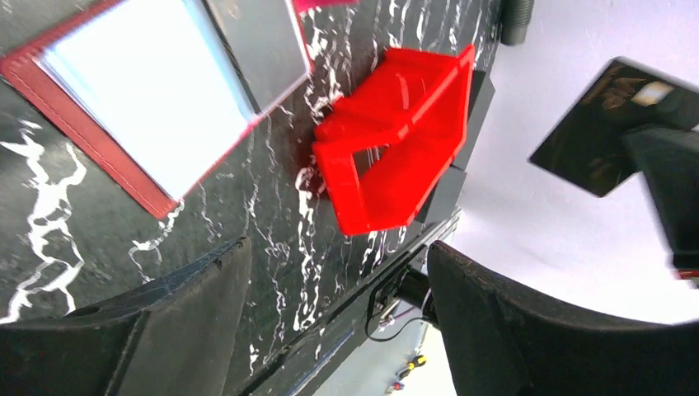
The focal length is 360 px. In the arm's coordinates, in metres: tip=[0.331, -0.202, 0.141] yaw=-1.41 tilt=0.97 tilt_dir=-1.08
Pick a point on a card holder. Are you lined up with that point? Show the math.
Card holder: at (22, 72)
Spot straight below the gripper: (175, 164)
Offset right in the picture ≈ -0.047 m
Offset up in the picture ≈ 0.061 m
Picture right, in the arm's axes = (cos(yaw), sin(yaw)) = (cos(-1.41), sin(-1.41)) = (0.160, -0.987)
Picture up, in the arm's axes = (-sin(yaw), cos(yaw)) = (0.987, 0.160)
Move = offset right × picture right + offset up × picture up = -0.047 × (0.160, -0.987) + 0.061 × (0.987, 0.160) = (0.053, 0.056) m
Target = tip + move = (0.331, -0.202) + (0.053, 0.056) = (0.384, -0.146) m
Distance to move = √(0.053² + 0.056²) = 0.077 m
Lined up (within 0.02 m)? 0.077 ≥ 0.02, so no
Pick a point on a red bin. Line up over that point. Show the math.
Red bin: at (404, 113)
Spot straight below the gripper: (175, 164)
Offset right in the picture ≈ 0.160 m
Offset up in the picture ≈ -0.004 m
Picture right, in the arm's axes = (cos(yaw), sin(yaw)) = (cos(-1.41), sin(-1.41)) = (0.160, -0.987)
Picture up, in the arm's axes = (-sin(yaw), cos(yaw)) = (0.987, 0.160)
Move = offset right × picture right + offset up × picture up = 0.160 × (0.160, -0.987) + (-0.004) × (0.987, 0.160) = (0.022, -0.159) m
Target = tip + move = (0.331, -0.202) + (0.022, -0.159) = (0.353, -0.361) m
Distance to move = √(0.022² + (-0.159)²) = 0.161 m
Lined up to begin with (within 0.02 m)? 0.161 ≥ 0.02, so no
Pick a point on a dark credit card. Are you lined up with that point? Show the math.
Dark credit card: at (634, 96)
Spot straight below the gripper: (175, 164)
Offset right in the picture ≈ 0.150 m
Offset up in the picture ≈ 0.039 m
Picture right, in the arm's axes = (cos(yaw), sin(yaw)) = (cos(-1.41), sin(-1.41)) = (0.160, -0.987)
Picture up, in the arm's axes = (-sin(yaw), cos(yaw)) = (0.987, 0.160)
Move = offset right × picture right + offset up × picture up = 0.150 × (0.160, -0.987) + 0.039 × (0.987, 0.160) = (0.062, -0.142) m
Target = tip + move = (0.331, -0.202) + (0.062, -0.142) = (0.393, -0.344) m
Distance to move = √(0.062² + (-0.142)²) = 0.155 m
Lined up (within 0.02 m)? 0.155 ≥ 0.02, so no
